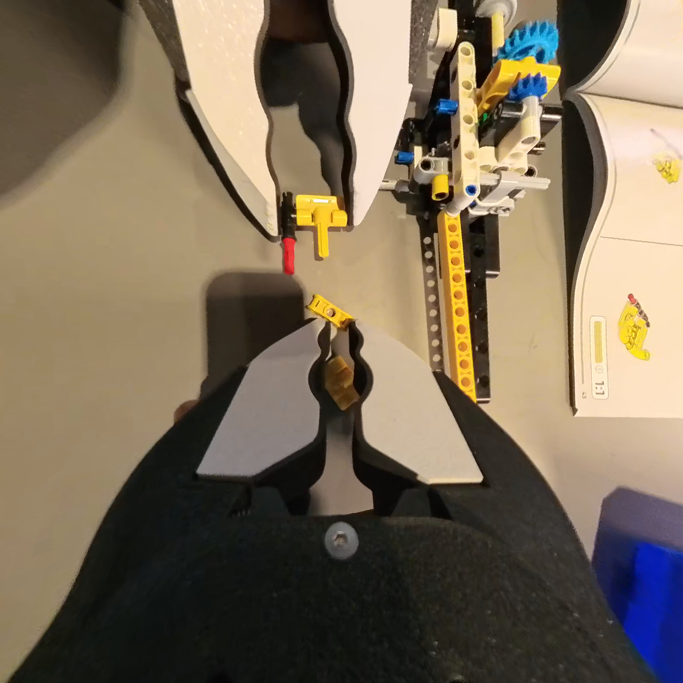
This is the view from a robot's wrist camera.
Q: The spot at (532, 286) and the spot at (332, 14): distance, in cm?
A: Approx. 15.2 cm
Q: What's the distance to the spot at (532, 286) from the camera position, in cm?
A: Approx. 16.4 cm
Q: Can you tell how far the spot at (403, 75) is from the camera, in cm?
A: Approx. 10.4 cm
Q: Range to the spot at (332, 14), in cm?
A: Approx. 9.1 cm
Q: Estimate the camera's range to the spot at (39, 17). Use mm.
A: Approx. 141 mm
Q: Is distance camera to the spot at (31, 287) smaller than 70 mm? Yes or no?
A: No
